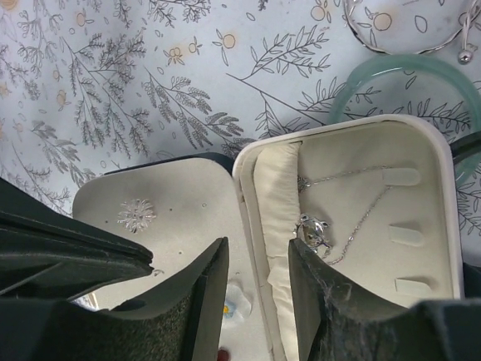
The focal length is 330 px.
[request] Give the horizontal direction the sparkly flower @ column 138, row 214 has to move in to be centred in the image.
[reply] right
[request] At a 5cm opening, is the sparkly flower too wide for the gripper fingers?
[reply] no
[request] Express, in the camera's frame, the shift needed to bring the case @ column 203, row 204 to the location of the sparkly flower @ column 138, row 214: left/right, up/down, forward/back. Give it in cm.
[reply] left by 3.9cm / down by 0.6cm / forward by 0.6cm
